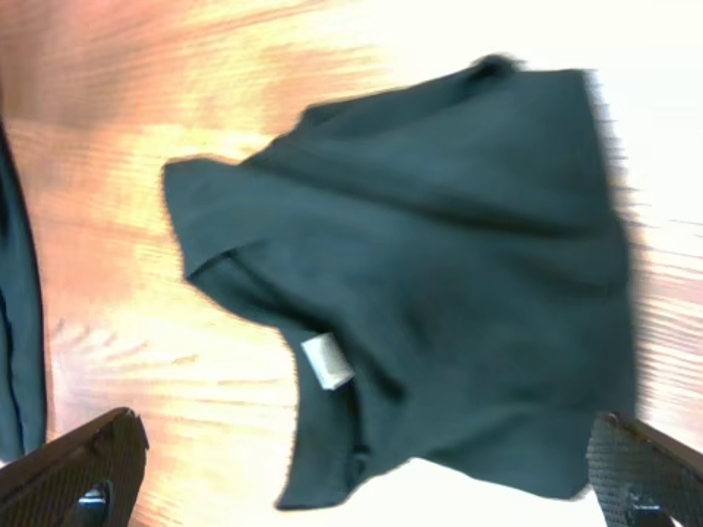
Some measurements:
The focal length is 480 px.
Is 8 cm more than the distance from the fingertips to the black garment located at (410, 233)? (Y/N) N.
